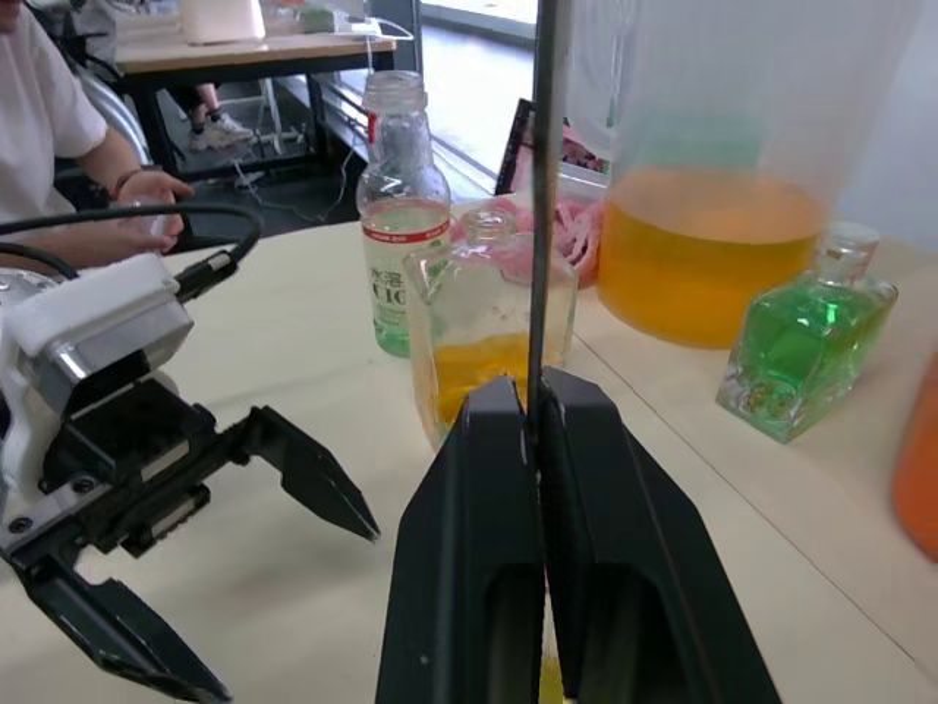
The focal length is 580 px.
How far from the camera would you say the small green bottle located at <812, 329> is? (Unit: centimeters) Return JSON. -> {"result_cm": 33.8}
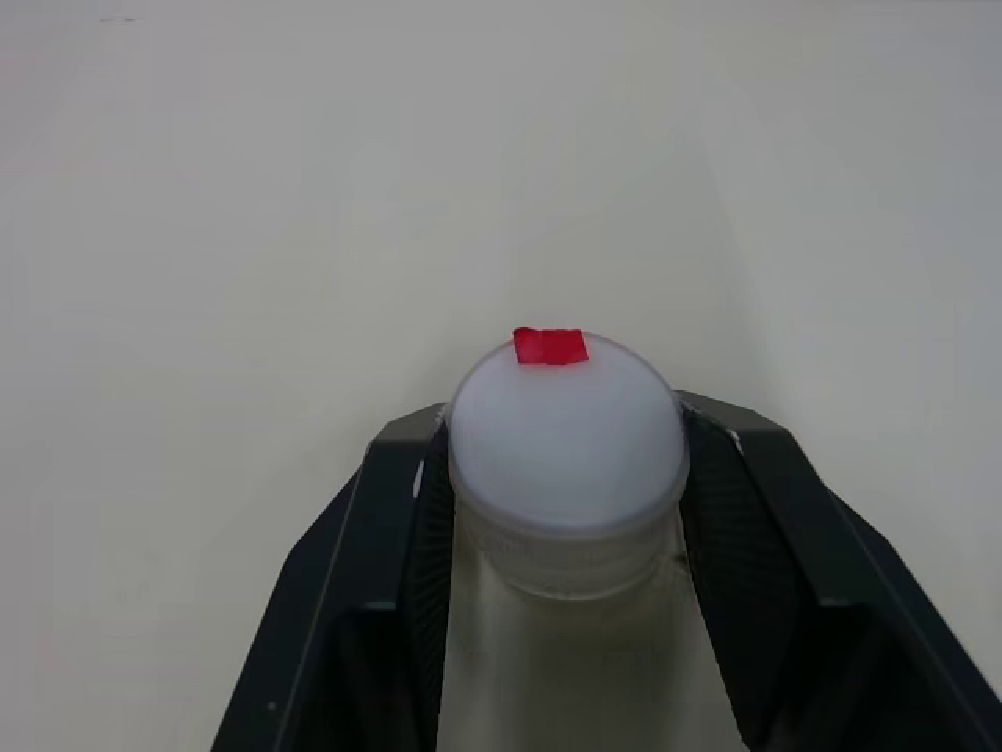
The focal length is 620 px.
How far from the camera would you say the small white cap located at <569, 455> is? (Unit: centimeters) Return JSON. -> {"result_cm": 8.1}
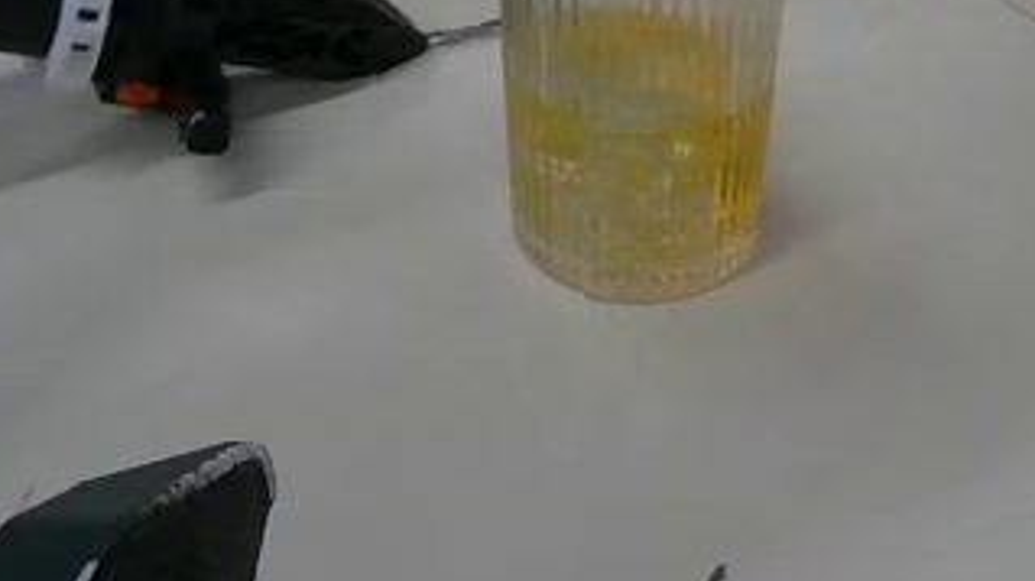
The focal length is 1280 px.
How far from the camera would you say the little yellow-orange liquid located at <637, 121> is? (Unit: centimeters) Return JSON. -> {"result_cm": 30.2}
